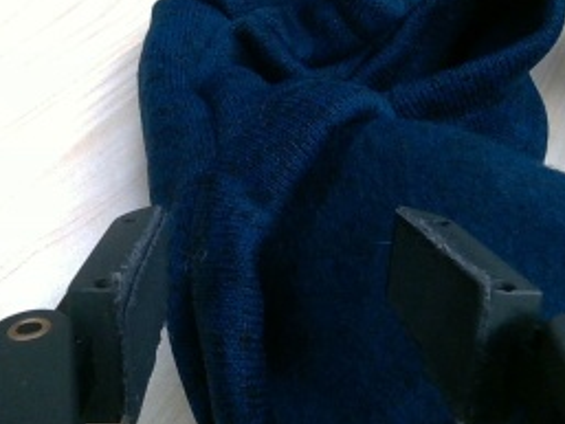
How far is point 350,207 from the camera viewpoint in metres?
0.13

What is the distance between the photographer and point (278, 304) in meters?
0.13

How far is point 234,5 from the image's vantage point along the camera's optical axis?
19.8 cm

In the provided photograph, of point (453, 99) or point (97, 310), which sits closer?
point (97, 310)

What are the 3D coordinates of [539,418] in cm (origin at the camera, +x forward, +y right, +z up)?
(6.6, 3.4, -2.7)

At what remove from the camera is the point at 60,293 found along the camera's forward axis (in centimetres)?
16.0

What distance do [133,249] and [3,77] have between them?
0.560ft

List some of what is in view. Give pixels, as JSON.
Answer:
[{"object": "cloth", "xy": [344, 91]}]

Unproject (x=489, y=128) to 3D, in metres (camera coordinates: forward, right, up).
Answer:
(0.176, 0.073, 0.030)

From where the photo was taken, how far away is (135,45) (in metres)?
0.23

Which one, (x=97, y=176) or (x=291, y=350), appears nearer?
(x=291, y=350)

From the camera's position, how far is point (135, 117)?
8.10 inches

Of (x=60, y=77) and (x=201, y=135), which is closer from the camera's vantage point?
(x=201, y=135)

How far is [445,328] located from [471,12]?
135 millimetres

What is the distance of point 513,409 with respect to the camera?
0.07 m

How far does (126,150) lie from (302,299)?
4.25 inches

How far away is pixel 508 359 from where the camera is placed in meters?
0.07

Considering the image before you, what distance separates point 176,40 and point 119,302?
138 mm
